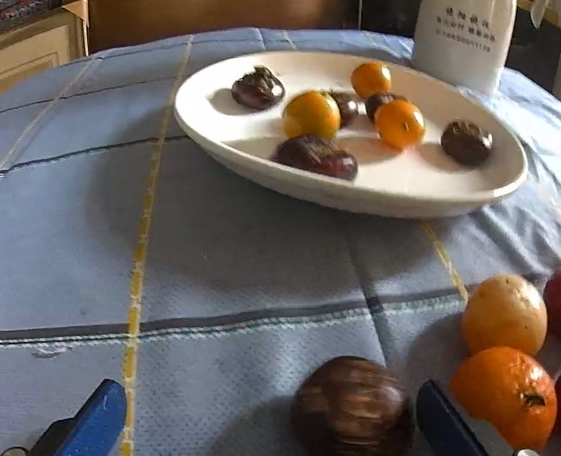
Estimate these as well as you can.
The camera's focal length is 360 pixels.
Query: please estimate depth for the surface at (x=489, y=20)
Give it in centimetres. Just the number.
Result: 34.7
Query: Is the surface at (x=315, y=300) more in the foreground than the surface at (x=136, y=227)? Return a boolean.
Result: True
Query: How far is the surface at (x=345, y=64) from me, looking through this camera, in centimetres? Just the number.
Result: 33.5
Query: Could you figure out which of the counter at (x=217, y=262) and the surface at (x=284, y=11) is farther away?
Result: surface at (x=284, y=11)
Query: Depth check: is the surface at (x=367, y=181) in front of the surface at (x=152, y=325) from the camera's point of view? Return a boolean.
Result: False
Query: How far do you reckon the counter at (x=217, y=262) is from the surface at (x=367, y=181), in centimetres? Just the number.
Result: 10.2
